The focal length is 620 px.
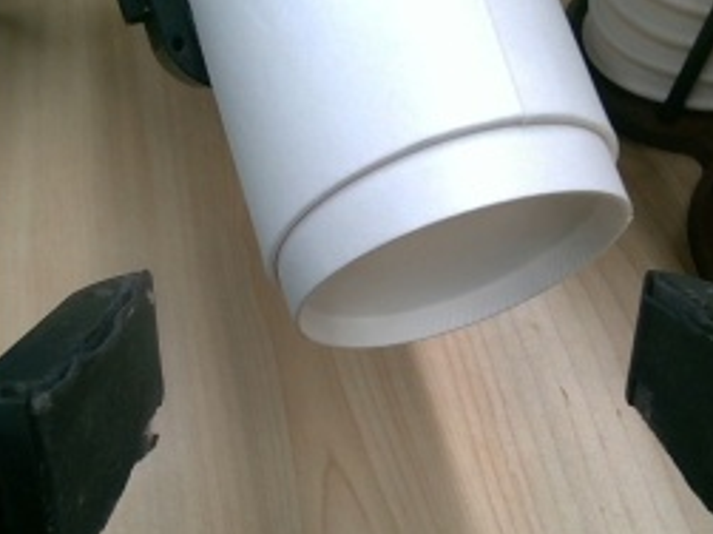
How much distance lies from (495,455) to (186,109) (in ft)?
0.666

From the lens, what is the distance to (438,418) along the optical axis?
0.674 ft

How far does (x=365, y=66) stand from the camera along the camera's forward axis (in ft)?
0.309

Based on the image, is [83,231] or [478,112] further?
[83,231]

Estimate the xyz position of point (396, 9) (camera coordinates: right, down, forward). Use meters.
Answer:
(0.006, -0.039, 0.094)

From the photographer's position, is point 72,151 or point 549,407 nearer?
point 549,407

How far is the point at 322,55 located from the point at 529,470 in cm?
15.1

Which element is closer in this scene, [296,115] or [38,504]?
[38,504]

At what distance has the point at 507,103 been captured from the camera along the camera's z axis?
92 mm

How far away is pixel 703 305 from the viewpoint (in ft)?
0.274

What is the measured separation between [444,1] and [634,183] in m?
0.172

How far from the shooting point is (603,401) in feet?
0.662

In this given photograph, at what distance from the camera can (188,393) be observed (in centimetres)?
22.0

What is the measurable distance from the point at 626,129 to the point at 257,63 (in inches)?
7.46

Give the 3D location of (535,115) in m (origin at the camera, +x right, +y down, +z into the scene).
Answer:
(0.027, -0.023, 0.093)

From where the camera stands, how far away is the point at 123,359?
82 mm

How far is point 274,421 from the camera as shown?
21.2cm

